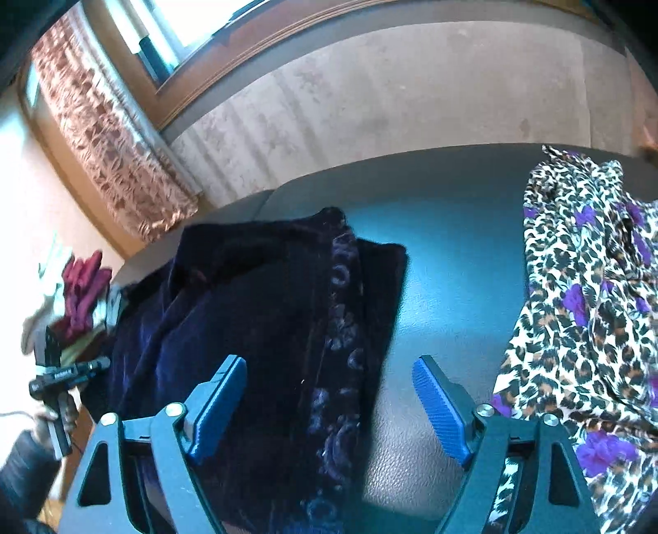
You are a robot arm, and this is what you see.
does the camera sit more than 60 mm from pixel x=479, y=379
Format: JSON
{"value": true}

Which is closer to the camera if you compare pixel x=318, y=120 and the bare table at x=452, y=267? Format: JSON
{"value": "bare table at x=452, y=267"}

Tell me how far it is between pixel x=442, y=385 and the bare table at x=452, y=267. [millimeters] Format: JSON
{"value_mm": 130}

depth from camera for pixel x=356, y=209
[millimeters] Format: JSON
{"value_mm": 311}

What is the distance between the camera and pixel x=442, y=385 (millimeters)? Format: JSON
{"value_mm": 86}

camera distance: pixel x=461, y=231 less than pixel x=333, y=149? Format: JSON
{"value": true}

